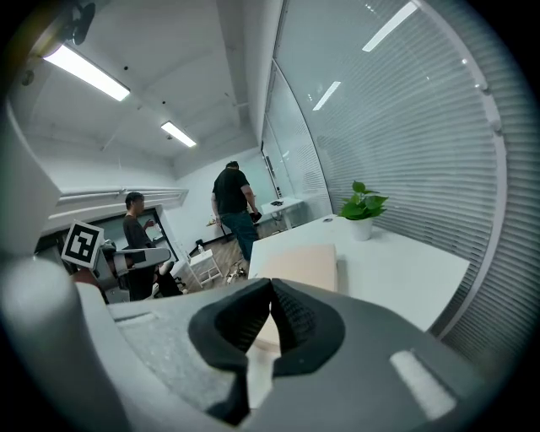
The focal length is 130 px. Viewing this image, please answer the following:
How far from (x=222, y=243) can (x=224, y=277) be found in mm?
2068

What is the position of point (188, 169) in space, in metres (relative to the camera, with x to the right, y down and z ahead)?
(-2.859, -1.626, 3.861)

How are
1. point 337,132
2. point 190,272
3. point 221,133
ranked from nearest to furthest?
point 337,132, point 190,272, point 221,133

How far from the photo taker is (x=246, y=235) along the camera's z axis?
176.7 centimetres

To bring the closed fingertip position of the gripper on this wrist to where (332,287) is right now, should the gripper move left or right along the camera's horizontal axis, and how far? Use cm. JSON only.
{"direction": "right", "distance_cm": 14.3}

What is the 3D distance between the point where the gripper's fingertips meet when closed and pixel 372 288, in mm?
314

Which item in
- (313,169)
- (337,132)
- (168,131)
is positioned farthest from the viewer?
(168,131)

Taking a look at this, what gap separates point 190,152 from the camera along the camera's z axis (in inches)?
148.64

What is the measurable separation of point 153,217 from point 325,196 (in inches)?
164.55

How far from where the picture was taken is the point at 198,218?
4.10 metres

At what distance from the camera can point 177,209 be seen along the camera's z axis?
12.262 ft

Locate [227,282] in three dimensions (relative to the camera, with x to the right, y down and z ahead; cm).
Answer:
(-65.9, 102.2, 176.9)

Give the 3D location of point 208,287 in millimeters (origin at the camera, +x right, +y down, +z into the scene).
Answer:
(-982, 1144, 1760)

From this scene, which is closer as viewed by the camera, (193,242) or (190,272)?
(190,272)

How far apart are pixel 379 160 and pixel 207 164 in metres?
4.57

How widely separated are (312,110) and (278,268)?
1110mm

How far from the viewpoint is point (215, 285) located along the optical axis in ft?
5.76

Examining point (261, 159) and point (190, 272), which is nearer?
point (190, 272)

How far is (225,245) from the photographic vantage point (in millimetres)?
3582

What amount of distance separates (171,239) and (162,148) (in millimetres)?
2738

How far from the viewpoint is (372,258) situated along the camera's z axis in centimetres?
32.7

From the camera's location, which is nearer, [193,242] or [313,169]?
[313,169]

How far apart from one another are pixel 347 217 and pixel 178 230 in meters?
4.44

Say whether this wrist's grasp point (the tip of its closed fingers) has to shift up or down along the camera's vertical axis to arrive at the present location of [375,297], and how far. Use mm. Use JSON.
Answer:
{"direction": "down", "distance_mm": 134}

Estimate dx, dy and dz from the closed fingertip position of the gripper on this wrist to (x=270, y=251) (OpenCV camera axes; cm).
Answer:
(0.7, 13.3, 54.8)

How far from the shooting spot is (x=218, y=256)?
9.564ft

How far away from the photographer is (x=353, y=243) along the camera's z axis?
0.45 meters
